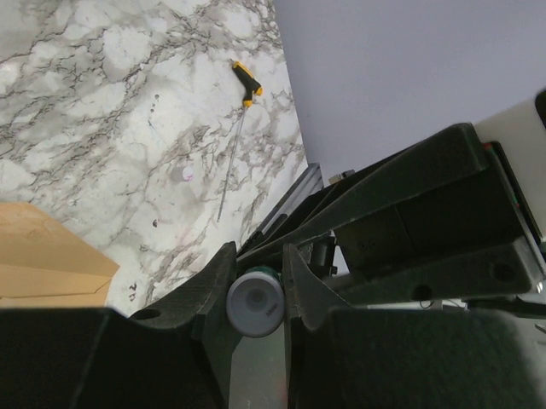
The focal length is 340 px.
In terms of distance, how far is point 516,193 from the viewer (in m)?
0.137

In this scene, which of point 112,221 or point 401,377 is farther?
point 112,221

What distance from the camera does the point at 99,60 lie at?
0.343 metres

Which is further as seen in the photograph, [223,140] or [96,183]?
[223,140]

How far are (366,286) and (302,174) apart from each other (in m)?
0.650

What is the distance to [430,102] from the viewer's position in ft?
2.130

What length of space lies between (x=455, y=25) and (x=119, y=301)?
26.37 inches

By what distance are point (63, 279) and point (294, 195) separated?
0.507 meters

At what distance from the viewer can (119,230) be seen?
14.63 inches

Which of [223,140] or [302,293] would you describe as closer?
[302,293]

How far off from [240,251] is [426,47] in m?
0.499

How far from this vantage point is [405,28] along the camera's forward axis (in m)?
0.601

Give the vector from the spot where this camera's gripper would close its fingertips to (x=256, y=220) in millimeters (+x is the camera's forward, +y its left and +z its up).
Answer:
(470, 29, -3)

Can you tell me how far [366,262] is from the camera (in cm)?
18.9

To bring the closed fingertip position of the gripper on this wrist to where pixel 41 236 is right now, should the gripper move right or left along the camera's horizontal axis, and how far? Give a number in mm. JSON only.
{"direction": "left", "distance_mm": 194}

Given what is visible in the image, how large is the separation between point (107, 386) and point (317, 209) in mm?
151

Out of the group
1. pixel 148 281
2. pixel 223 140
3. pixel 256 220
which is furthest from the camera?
pixel 256 220

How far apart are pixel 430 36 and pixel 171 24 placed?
0.447 m

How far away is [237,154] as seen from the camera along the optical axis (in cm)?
56.1

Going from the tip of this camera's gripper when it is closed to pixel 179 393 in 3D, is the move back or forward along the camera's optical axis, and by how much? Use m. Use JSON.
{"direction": "back", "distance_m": 0.108}

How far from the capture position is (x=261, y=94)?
0.596 metres

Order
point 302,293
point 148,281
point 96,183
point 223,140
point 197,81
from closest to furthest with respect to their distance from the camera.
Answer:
point 302,293
point 96,183
point 148,281
point 197,81
point 223,140

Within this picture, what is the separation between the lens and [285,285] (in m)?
0.100

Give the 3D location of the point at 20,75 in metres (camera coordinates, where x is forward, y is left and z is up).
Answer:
(0.283, 0.219, 0.114)

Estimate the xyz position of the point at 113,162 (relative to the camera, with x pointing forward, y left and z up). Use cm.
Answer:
(36.1, 17.7, 5.0)

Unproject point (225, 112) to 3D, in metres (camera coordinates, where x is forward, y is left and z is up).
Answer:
(0.529, 0.080, 0.152)

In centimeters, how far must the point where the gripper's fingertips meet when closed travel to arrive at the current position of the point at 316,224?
2.9
